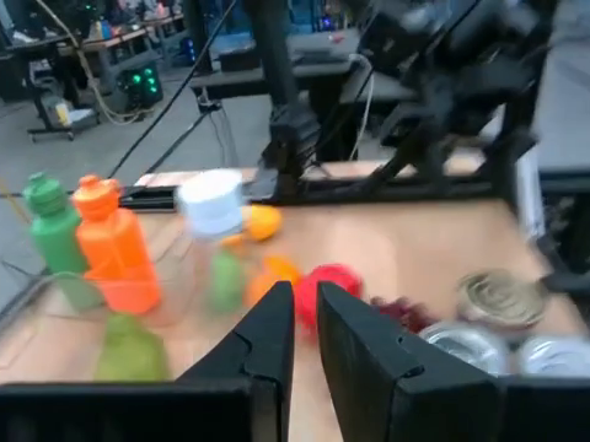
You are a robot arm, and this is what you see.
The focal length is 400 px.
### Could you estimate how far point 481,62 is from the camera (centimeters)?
45.0 centimeters

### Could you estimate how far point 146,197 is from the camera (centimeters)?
81.8 centimeters

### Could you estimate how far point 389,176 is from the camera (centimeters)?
69.1 centimeters

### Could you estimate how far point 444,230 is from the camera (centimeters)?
62.9 centimeters

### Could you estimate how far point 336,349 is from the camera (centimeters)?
8.6 centimeters

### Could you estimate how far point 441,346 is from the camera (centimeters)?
42.1 centimeters

